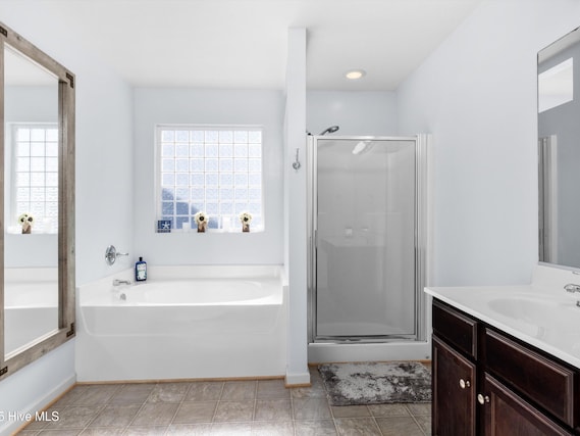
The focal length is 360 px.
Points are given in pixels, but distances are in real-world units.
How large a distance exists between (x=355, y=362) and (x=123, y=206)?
2.48 m

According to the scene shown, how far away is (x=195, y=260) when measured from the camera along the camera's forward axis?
3627mm

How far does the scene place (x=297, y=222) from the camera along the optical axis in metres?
2.51

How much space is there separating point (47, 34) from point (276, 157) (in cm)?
207

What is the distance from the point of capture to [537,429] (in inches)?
39.3

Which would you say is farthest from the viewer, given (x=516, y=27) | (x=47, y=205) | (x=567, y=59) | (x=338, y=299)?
(x=338, y=299)

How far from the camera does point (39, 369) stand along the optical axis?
218 centimetres

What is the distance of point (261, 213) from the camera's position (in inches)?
147

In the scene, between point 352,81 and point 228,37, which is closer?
point 228,37

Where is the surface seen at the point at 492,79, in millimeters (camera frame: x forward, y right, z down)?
(2035, 1166, -797)

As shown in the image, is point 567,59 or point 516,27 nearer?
point 567,59

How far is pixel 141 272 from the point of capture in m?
3.46

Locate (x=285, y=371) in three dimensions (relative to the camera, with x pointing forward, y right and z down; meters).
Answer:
(2.58, -0.03, 1.11)

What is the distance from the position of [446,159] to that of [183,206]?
2.54 metres

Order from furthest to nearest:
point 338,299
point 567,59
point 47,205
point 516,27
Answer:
point 338,299
point 47,205
point 516,27
point 567,59

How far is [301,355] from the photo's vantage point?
2507 mm

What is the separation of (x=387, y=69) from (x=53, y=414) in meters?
3.54

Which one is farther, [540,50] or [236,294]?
[236,294]

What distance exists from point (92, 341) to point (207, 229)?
1.45 meters

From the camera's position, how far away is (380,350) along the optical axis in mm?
2866

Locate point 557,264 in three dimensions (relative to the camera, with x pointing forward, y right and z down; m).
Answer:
(1.60, 1.21, 0.21)

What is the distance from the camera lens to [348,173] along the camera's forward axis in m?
2.87

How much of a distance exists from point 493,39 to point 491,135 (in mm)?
538
